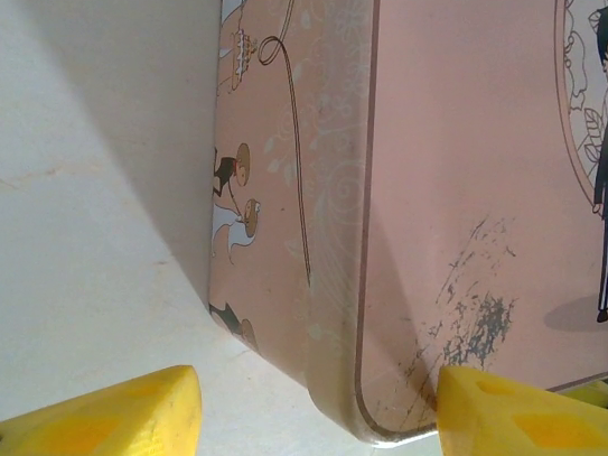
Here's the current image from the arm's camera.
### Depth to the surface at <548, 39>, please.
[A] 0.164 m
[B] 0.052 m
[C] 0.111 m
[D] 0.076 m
C

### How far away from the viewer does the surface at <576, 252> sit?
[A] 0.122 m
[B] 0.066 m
A

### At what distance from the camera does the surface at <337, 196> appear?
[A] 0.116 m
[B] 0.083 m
B

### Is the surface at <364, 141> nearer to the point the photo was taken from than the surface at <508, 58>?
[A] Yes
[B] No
A

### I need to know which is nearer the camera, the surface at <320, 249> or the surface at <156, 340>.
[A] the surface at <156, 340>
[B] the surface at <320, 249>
B

